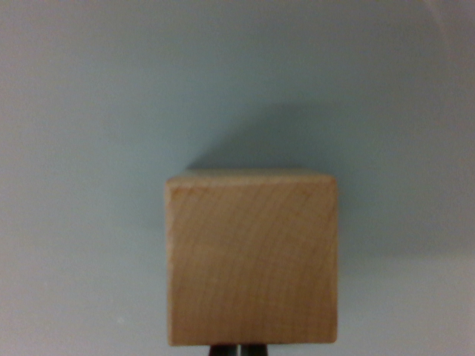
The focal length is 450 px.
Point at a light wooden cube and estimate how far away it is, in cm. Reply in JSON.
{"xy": [251, 233], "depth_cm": 11.2}
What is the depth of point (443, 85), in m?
0.154
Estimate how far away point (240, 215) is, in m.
0.111
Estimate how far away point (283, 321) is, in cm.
11.5
